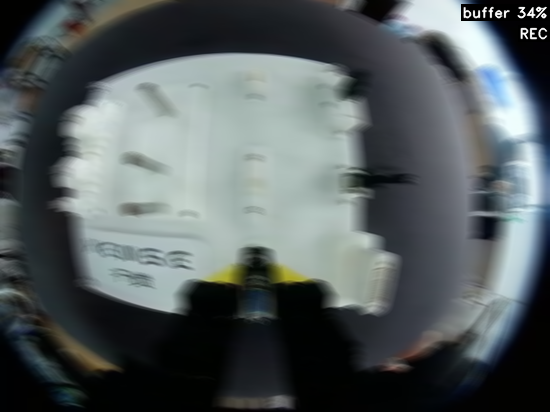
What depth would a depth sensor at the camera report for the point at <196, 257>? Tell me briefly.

13.3 centimetres or so.

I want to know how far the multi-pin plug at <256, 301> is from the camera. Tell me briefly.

9.6 centimetres.

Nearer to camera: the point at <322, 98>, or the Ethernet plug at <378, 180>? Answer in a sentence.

The Ethernet plug at <378, 180> is closest.

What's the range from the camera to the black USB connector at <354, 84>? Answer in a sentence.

I'd estimate 10.7 centimetres.

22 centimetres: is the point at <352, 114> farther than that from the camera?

No.

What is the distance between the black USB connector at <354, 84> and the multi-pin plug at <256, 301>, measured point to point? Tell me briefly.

16.7 centimetres or so.

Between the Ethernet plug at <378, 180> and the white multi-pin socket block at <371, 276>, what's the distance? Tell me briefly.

Approximately 6.2 centimetres.

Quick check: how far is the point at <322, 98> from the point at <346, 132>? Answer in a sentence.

They're about 3.8 centimetres apart.

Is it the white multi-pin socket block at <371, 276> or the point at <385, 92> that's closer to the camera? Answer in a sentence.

It looks like the white multi-pin socket block at <371, 276> is nearer.

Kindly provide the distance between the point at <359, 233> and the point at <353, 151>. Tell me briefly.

Just about 7.4 centimetres.

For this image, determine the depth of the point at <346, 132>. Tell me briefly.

14.5 centimetres or so.

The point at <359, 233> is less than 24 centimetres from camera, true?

Yes.

